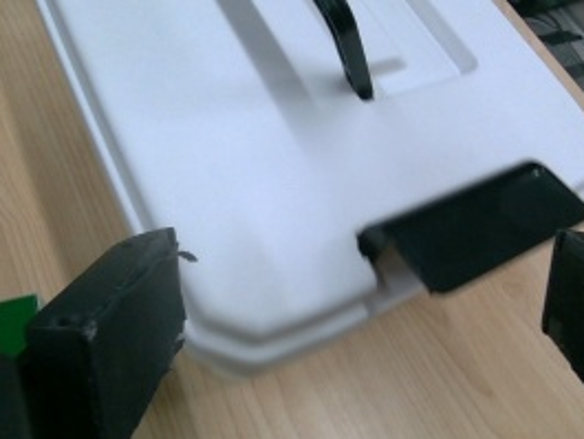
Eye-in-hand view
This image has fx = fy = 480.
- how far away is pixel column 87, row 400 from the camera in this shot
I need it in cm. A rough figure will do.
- 7 cm
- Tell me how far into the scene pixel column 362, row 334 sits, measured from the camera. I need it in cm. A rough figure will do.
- 28 cm
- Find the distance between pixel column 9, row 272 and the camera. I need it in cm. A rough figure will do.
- 27 cm
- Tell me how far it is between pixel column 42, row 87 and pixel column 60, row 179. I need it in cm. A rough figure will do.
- 7 cm
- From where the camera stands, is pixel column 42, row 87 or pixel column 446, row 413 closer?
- pixel column 446, row 413
